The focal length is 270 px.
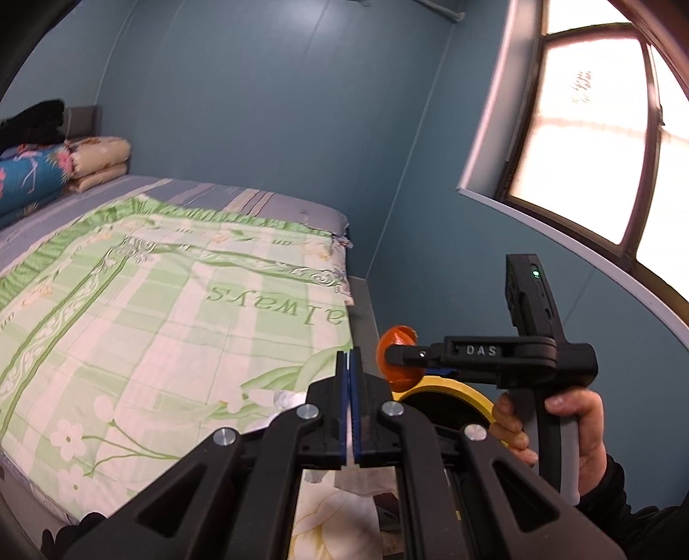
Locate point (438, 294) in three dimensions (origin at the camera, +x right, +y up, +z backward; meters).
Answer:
(0.349, -0.004, -0.940)

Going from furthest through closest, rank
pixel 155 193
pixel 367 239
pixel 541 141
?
pixel 367 239 → pixel 155 193 → pixel 541 141

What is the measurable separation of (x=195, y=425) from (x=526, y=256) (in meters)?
0.452

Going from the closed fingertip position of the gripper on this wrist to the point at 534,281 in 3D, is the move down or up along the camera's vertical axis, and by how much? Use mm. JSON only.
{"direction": "up", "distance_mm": 44}

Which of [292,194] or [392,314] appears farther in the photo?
[292,194]

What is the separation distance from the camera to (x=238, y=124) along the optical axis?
140.6 cm

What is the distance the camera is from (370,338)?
4.643 feet

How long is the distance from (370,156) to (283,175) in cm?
59.1

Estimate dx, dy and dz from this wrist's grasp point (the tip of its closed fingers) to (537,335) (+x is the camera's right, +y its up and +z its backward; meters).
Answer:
(0.141, 0.004, -0.023)

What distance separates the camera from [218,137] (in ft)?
4.705

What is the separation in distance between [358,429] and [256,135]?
185.5 cm

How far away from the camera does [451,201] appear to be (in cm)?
96.9

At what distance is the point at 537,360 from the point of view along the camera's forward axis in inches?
5.32

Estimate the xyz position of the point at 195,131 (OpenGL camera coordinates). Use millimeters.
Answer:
(-1046, 1132, -1384)

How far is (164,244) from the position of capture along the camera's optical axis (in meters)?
0.691

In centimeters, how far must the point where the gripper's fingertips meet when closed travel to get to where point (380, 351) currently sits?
11.9

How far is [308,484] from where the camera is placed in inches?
11.31

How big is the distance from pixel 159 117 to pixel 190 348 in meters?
1.964

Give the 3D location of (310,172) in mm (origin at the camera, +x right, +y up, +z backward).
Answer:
(-223, 800, -1617)

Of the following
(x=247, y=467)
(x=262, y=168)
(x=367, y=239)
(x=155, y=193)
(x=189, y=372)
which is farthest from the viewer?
(x=367, y=239)

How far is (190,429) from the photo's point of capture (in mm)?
300

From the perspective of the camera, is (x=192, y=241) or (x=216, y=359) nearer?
(x=216, y=359)

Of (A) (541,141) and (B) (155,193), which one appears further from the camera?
(B) (155,193)

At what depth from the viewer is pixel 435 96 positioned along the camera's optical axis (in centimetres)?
126.7

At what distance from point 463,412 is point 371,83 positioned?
1813 millimetres

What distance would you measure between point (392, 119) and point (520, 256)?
1.681m

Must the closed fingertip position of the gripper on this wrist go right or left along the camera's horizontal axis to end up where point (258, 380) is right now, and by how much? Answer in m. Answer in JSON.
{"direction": "left", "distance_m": 0.149}
